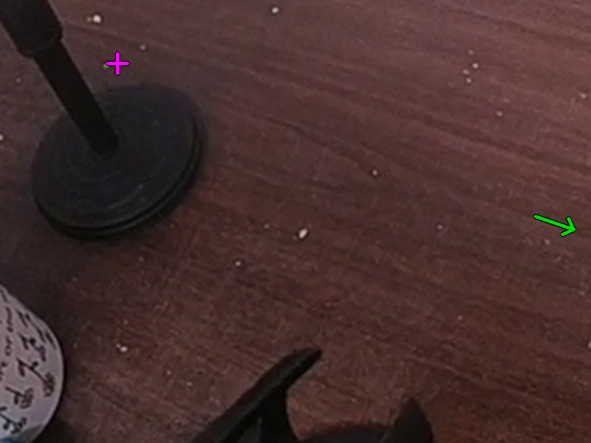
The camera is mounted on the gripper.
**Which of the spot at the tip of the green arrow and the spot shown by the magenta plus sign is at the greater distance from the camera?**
The more distant is the spot shown by the magenta plus sign.

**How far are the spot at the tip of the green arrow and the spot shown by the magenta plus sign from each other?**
I'd say 0.315 metres.

